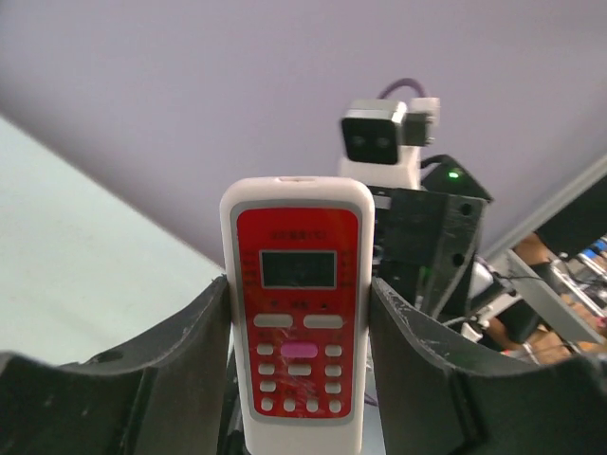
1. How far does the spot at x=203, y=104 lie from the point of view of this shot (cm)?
68.3cm
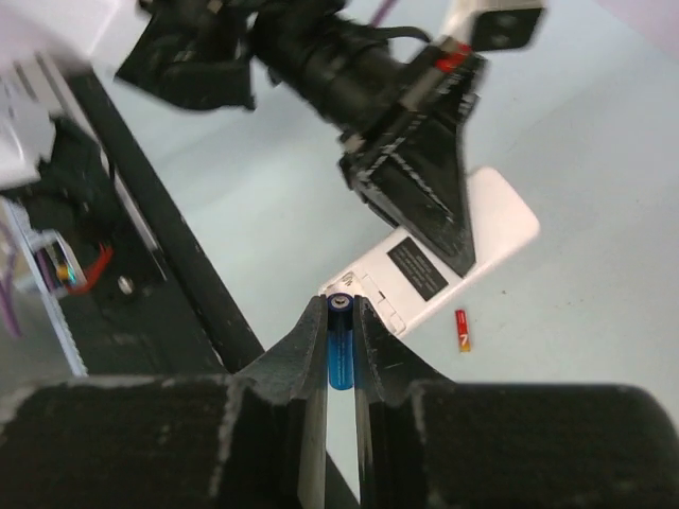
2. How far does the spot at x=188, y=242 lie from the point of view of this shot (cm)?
47.9cm
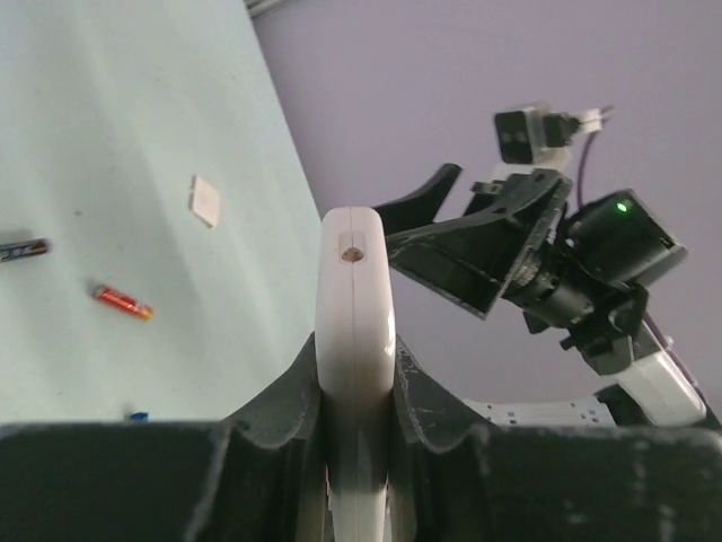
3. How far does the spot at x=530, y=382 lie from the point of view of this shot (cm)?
82.1cm
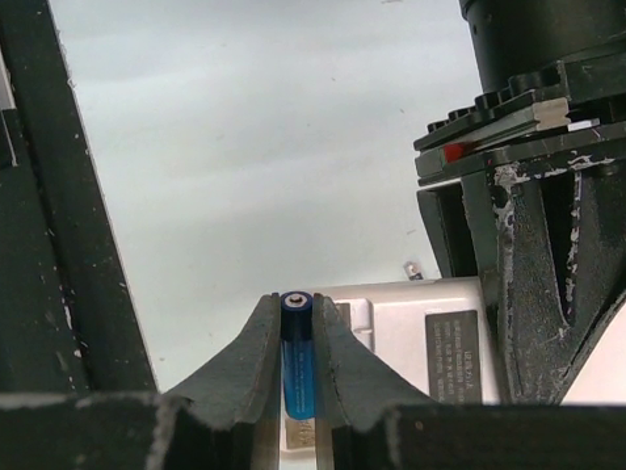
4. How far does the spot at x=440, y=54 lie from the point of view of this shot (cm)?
51.5cm
